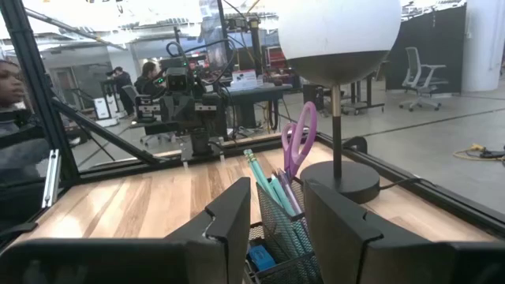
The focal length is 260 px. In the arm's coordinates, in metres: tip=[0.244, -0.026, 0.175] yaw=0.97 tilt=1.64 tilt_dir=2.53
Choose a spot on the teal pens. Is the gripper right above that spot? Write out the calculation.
Teal pens: at (268, 185)
Spot straight below the gripper: below the image
Error right in the image ≈ 0.002 m
Error up in the image ≈ 0.203 m
Image right, in the arm's axes = (cos(yaw), sin(yaw)) = (cos(0.97), sin(0.97)) = (0.565, 0.825)
Image up, in the arm's axes = (-sin(yaw), cos(yaw)) = (-0.825, 0.565)
Move = error right * image right + error up * image up = 0.002 * (0.565, 0.825) + 0.203 * (-0.825, 0.565) = (-0.166, 0.116) m
New position = tip + move = (0.244, -0.026) + (-0.166, 0.116) = (0.078, 0.090) m
Length of the move = sqrt((-0.166)^2 + 0.116^2) = 0.203 m
Lined up (within 0.02 m)? 0.203 >= 0.02, so no
